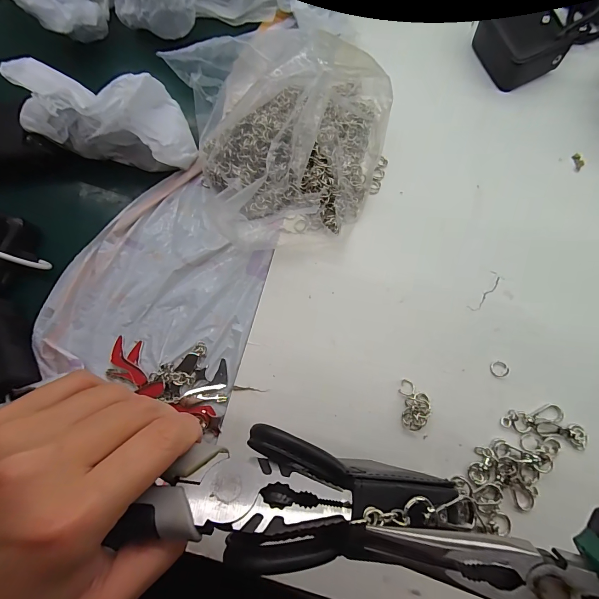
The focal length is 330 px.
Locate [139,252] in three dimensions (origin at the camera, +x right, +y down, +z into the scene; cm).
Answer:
(-14.4, -4.3, 29.9)

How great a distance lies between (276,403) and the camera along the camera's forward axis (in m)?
0.263

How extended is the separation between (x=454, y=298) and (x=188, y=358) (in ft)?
0.761

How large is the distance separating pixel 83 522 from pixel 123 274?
22.5 cm

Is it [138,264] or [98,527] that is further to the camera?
[138,264]

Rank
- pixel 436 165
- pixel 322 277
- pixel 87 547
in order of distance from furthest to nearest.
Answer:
pixel 436 165
pixel 322 277
pixel 87 547

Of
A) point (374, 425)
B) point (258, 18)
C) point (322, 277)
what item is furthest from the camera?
point (258, 18)

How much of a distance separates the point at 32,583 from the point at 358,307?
9.49 inches

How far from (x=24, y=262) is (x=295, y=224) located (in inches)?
8.97

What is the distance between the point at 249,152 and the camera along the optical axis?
0.987 feet

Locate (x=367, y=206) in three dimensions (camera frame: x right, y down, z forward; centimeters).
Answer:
(6.3, -8.6, 30.8)

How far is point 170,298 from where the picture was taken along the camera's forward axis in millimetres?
291

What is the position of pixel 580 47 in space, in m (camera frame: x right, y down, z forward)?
(0.299, -0.268, 0.351)

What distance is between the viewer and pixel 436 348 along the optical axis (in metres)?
0.278

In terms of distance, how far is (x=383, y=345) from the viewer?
0.279 meters

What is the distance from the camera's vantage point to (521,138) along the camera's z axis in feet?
1.102

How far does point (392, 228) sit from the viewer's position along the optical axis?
305 millimetres

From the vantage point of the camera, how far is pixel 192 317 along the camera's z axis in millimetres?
286

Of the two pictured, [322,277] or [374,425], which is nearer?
[374,425]

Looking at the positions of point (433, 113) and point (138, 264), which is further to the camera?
point (433, 113)

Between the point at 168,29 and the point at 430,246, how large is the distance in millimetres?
363

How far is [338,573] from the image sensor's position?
23.5cm

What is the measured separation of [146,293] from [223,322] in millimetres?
74
